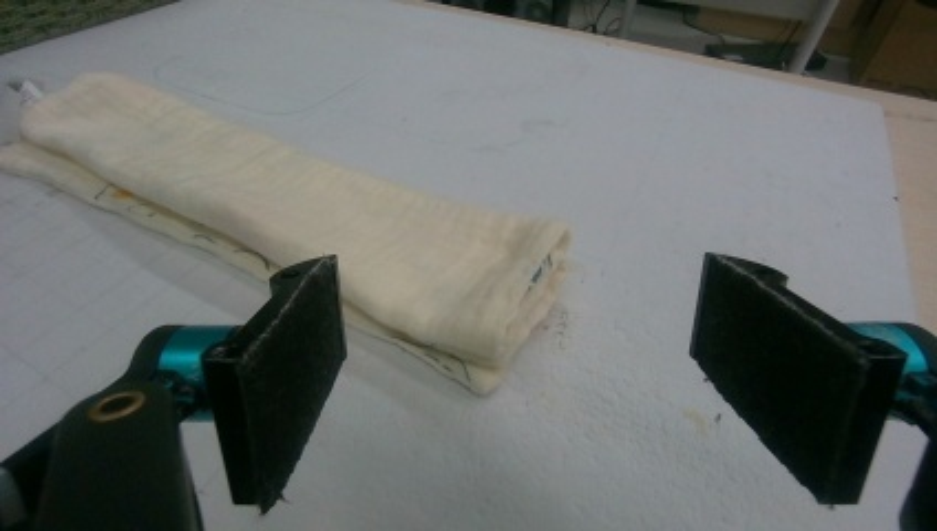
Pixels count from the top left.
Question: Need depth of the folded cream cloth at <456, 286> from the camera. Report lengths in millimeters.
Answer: 177 mm

